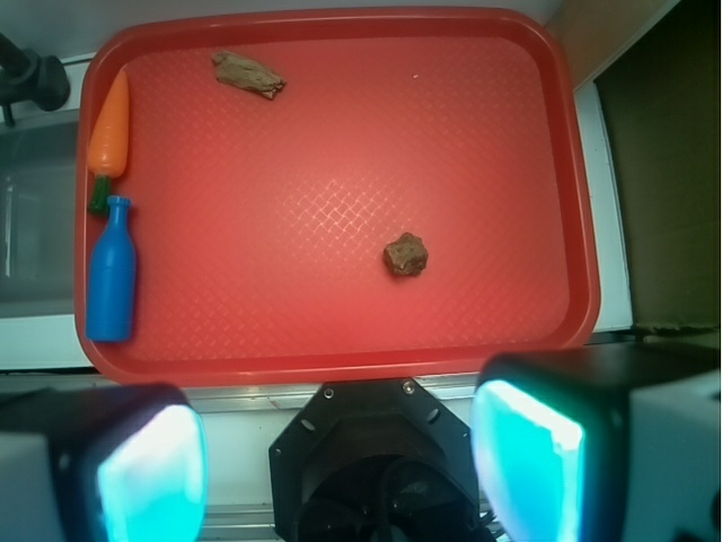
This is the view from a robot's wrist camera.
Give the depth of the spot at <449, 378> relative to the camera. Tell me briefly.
29.5 cm.
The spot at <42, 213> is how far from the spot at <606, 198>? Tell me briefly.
Roughly 50.2 cm.
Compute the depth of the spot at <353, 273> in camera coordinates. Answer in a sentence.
The spot at <353, 273> sits about 29.8 cm away.
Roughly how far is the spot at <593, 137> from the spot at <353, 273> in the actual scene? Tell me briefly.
Somewhere around 25.5 cm.
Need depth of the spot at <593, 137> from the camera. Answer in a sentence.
The spot at <593, 137> sits about 32.3 cm away.
